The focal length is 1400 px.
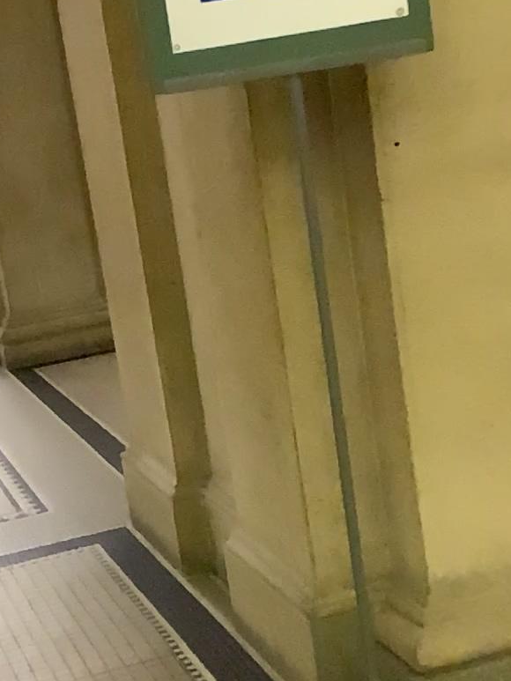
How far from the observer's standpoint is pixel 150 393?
14.2 feet

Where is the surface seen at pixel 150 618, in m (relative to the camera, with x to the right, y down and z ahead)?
(-0.29, 0.77, 3.87)

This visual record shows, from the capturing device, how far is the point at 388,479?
9.82ft

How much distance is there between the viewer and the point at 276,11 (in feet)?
8.16

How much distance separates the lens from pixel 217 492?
157 inches

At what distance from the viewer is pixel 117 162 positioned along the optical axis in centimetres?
406

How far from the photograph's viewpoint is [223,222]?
10.7 feet

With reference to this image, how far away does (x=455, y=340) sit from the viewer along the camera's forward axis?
2.95 m

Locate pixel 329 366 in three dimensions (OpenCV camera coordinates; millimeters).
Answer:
(155, 57, 2977)

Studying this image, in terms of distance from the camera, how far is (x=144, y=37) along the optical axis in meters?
3.58

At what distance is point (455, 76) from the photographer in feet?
9.38
